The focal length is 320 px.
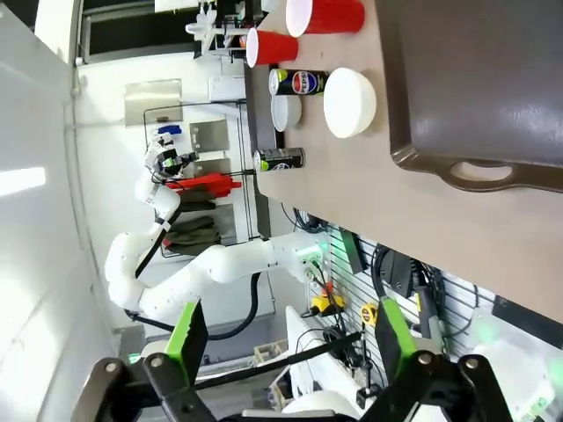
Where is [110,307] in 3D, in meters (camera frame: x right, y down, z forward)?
(-2.400, 1.223, 3.798)

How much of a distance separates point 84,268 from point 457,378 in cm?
416.5

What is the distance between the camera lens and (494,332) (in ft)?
1.424

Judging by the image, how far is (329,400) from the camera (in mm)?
343

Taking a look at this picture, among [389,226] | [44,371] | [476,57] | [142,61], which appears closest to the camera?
[476,57]

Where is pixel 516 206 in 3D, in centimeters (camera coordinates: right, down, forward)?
(23.6, -1.2, 26.7)

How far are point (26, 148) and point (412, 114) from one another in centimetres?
306.9

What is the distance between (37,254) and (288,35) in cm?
273.8

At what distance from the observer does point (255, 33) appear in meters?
0.631

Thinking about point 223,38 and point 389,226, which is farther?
point 223,38

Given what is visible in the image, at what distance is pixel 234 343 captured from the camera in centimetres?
448.8

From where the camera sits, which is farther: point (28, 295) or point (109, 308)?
point (109, 308)

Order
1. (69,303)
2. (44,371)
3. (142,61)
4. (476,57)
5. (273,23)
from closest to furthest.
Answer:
(476,57) → (273,23) → (44,371) → (69,303) → (142,61)

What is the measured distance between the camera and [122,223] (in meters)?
3.879

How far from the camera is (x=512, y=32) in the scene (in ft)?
0.719

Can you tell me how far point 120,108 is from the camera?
362.1 centimetres

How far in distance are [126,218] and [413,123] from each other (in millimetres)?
4176

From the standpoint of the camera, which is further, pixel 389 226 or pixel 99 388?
pixel 389 226

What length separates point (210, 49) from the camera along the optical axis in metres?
3.130

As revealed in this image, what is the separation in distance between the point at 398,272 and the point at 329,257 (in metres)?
0.350

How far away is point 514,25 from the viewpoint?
0.701 ft

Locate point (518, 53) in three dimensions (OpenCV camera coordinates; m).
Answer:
(0.227, -0.161, 0.222)

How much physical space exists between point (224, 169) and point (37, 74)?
107.33 inches
